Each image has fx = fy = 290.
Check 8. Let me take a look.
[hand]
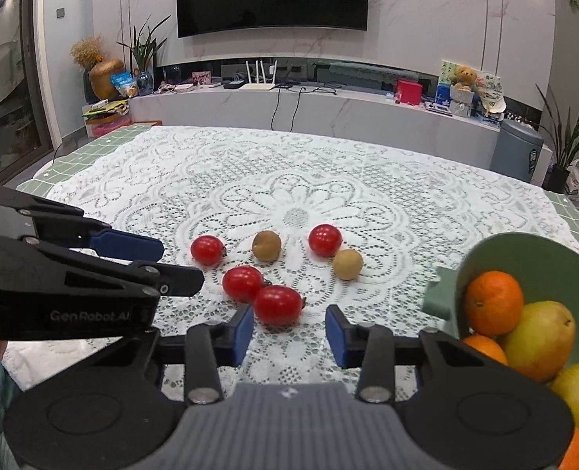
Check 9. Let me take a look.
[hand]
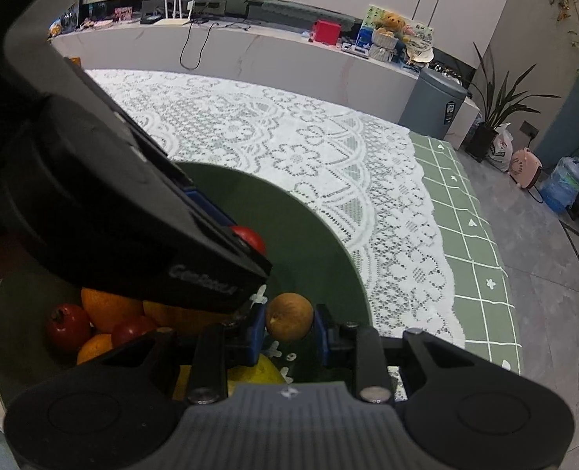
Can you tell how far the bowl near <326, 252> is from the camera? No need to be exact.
Roughly 0.16 m
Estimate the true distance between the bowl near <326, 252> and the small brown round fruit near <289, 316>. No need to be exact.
Roughly 0.05 m
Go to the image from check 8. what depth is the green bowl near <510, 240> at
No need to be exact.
Roughly 0.17 m
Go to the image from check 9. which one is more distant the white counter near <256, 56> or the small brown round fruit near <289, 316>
The white counter
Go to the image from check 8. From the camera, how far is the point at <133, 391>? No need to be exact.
Roughly 0.05 m
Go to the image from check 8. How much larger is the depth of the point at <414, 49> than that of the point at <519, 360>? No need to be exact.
Roughly 1.19 m
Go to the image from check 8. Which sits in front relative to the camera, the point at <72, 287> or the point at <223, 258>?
The point at <72, 287>
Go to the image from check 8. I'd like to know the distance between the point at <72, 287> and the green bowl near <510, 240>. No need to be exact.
Roughly 0.25 m
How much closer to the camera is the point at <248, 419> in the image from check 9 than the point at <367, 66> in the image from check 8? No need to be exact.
1.46 m
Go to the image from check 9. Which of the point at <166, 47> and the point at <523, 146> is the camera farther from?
The point at <523, 146>
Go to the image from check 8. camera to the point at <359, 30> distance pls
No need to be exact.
Roughly 1.35 m
